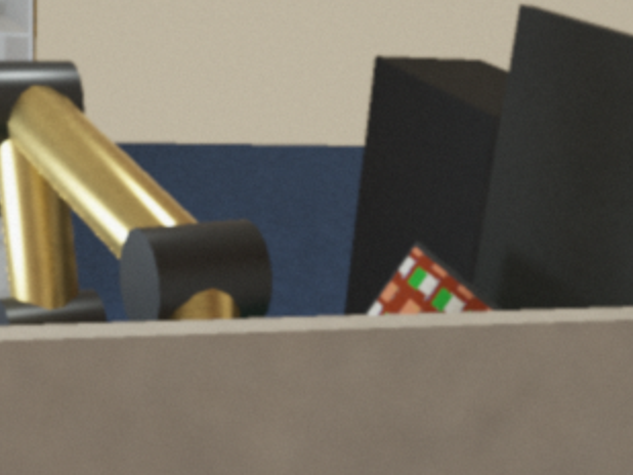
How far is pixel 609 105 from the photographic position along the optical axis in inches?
58.55

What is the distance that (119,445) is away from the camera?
659 mm

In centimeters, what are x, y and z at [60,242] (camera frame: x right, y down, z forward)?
(-29.0, 0.6, 122.6)

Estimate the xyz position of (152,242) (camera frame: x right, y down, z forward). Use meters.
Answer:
(-0.145, 0.004, 0.959)

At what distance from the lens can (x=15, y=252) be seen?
121.7 cm

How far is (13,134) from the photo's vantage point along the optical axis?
1.201m

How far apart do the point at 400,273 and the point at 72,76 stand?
2.023ft

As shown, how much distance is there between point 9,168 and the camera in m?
1.219

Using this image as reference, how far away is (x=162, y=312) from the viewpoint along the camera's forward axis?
37.51 inches

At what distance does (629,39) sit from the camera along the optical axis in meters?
1.445

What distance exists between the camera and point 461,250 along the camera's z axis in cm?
235.7

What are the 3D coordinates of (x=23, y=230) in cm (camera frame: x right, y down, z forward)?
(-32.9, -0.8, 121.3)

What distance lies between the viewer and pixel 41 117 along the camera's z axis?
3.833ft

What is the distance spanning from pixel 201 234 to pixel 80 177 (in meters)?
0.182
